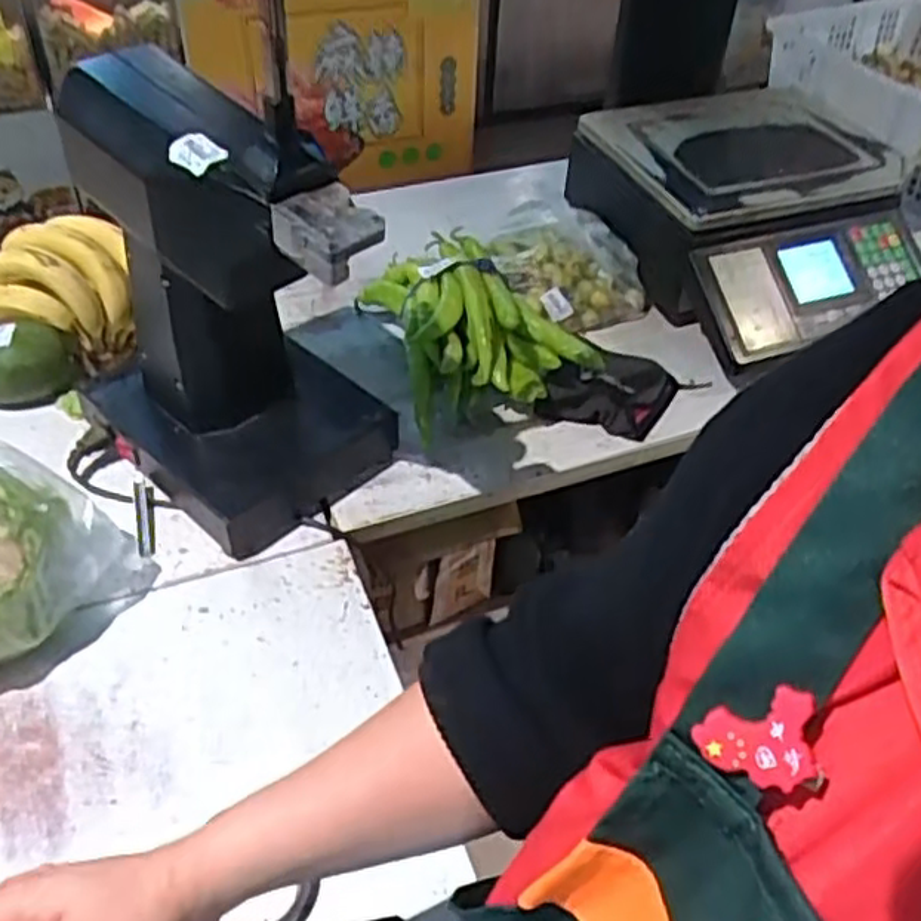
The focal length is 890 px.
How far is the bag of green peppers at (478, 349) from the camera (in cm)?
102.5
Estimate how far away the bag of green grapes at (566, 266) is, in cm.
109.0
